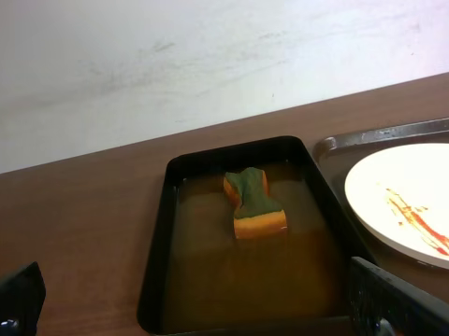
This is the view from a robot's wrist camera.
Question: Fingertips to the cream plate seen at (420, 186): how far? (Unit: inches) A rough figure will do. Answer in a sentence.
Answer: From the end effector fingertips to the cream plate it is 13 inches.

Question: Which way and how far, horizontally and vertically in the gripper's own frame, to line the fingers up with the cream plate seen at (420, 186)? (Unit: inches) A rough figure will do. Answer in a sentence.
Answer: The in-plane displacement from the gripper axis to the cream plate seen at (420, 186) amounts to 10 inches to the right and 4 inches down.

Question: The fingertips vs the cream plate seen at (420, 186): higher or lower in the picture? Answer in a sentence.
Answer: The fingertips are lower in the picture.

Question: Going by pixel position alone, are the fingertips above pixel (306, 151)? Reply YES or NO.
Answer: NO.

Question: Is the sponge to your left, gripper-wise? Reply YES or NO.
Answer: NO

